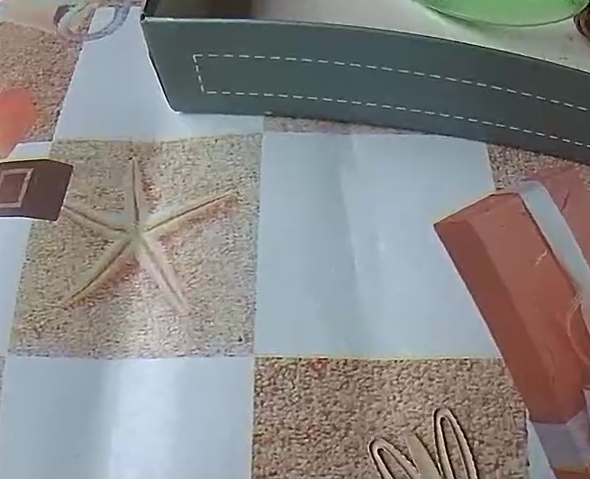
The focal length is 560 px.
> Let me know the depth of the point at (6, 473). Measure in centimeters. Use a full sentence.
The point at (6, 473) has a depth from the camera of 11 cm.
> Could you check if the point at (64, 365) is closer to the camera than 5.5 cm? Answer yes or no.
no
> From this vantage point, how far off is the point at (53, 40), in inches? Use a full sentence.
The point at (53, 40) lies at roughly 7 in from the camera.
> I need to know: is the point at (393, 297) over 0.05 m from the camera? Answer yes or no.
yes
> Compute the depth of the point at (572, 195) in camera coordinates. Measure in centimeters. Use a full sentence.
The range from the camera to the point at (572, 195) is 15 cm.
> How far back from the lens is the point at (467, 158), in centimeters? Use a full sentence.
The estimated depth of the point at (467, 158) from the camera is 15 cm.
